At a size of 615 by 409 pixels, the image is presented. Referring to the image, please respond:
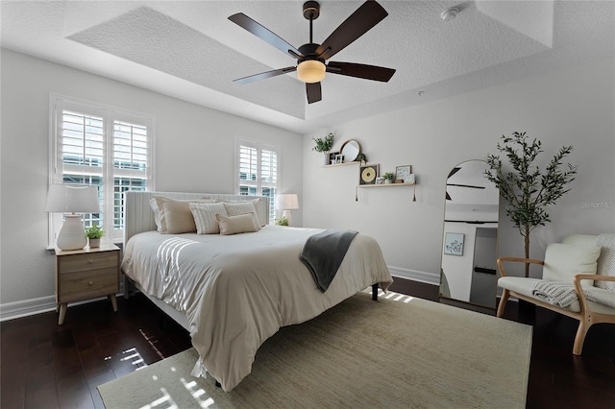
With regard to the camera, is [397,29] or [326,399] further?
[397,29]

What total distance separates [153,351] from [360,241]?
2.04 meters

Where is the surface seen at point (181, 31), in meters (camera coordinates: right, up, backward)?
(-1.34, 1.83, -2.85)

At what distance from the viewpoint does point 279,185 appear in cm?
534

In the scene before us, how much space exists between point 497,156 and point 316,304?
10.1 ft

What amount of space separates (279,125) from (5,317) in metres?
4.32

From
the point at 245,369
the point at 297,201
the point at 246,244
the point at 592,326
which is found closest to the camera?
the point at 245,369

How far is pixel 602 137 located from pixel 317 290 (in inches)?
135

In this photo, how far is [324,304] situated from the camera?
7.38 feet

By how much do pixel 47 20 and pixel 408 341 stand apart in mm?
4124

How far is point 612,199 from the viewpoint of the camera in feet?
9.19

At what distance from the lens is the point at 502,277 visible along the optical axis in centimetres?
280

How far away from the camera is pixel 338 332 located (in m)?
2.36

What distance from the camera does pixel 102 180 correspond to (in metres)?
3.20

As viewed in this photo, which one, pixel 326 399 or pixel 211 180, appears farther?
pixel 211 180

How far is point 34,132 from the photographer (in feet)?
9.12

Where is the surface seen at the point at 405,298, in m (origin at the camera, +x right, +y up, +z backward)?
(1.19, -1.13, -3.26)

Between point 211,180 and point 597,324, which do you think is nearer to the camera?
point 597,324

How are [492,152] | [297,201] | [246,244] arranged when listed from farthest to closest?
[297,201]
[492,152]
[246,244]

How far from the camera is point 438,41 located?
110 inches

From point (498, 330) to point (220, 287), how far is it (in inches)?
99.1

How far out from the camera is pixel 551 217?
3.11 metres

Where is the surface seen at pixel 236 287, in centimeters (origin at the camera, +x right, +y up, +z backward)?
(-43, -50, -163)
